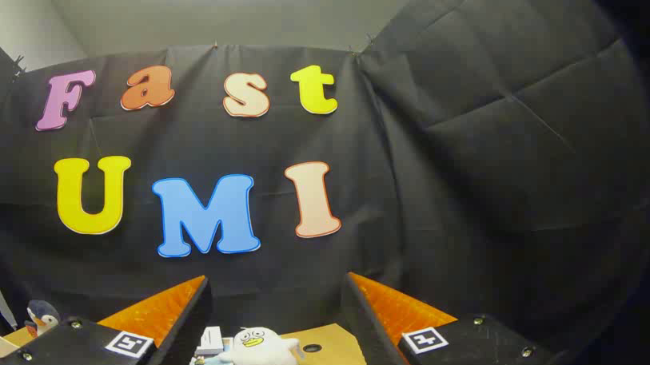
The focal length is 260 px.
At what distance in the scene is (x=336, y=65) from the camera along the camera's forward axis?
1.194 metres

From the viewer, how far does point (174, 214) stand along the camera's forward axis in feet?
2.534

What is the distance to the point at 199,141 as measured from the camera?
2.820 feet

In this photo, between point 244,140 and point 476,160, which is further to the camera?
point 244,140

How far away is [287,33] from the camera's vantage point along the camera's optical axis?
2.021 meters

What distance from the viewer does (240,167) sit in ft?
2.948

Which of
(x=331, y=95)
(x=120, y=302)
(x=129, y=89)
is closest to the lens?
(x=120, y=302)

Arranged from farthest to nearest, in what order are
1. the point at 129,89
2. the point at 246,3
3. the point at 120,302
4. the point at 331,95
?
the point at 246,3
the point at 331,95
the point at 129,89
the point at 120,302

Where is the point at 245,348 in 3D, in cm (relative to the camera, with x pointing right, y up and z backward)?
(-15.5, -42.8, -45.3)

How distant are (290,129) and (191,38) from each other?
1.878 meters

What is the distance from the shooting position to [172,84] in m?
0.858

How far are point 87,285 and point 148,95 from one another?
35.02 inches

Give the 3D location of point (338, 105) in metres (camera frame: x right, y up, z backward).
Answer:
(0.069, 0.390, -1.114)

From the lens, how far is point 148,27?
1.600 metres

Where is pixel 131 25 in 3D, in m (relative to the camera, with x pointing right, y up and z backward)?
(-1.712, 1.724, -1.505)

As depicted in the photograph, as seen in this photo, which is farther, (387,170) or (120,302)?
(387,170)

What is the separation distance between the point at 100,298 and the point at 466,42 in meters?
1.589

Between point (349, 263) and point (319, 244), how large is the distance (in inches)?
5.61

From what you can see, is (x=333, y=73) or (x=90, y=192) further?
(x=333, y=73)

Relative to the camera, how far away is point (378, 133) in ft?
3.570

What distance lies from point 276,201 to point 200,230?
0.292 metres

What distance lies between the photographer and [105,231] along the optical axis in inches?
25.59

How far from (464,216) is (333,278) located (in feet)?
1.676
